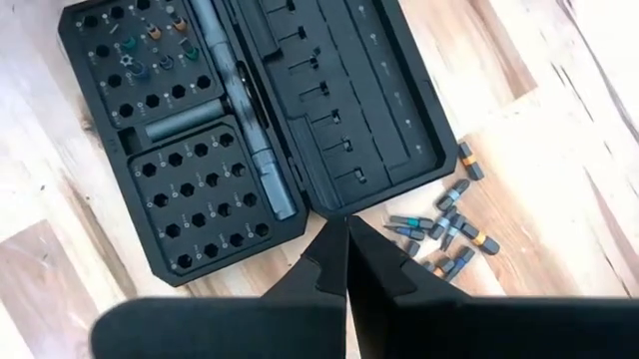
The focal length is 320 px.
Prompt: What distance is the surface at (345, 86) from the camera at (mm)? A rough figure will do. Digits only.
Response: 191

Prompt: What distance is the surface at (155, 165) from the camera at (mm)? A rough figure will do. Digits only.
Response: 178

Prompt: What distance is the surface at (220, 209) from the camera at (mm)? A rough figure will do. Digits only.
Response: 179

